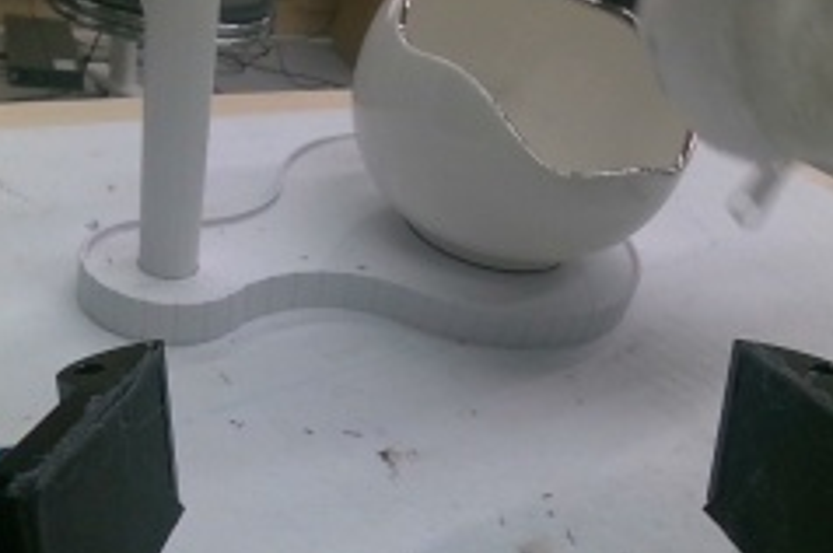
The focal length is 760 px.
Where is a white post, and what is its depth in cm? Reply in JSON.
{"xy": [173, 12], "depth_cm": 20.9}
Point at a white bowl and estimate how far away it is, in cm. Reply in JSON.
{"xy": [495, 166], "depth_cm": 25.8}
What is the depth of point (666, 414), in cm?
28.4
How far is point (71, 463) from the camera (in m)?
0.075
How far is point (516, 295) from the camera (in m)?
0.302
